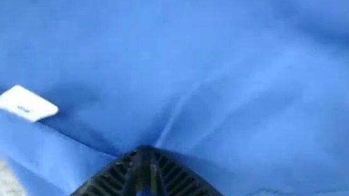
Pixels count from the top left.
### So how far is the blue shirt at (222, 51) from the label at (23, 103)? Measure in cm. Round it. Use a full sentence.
The straight-line distance between the blue shirt at (222, 51) and the label at (23, 103) is 9 centimeters.

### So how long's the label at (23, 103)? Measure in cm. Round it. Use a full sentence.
End to end, the label at (23, 103) spans about 2 centimeters.

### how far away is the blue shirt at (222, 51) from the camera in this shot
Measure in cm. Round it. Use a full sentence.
By my estimate, the blue shirt at (222, 51) is 12 centimeters from the camera.

